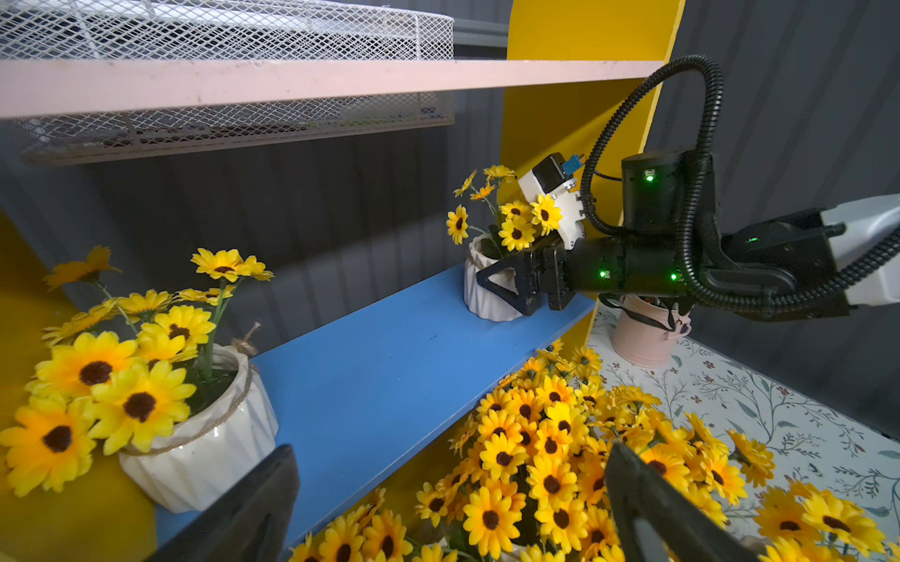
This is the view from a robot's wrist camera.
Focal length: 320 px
In image coordinates, the gripper lies on the following side of the blue board @ (x=376, y=381): right.
The side of the image the blue board @ (x=376, y=381) must move toward to reach the white pot @ (x=185, y=473) is the left.
In this shot, the vertical image direction of the blue board @ (x=376, y=381) with respect to the white pot @ (x=185, y=473) is up.
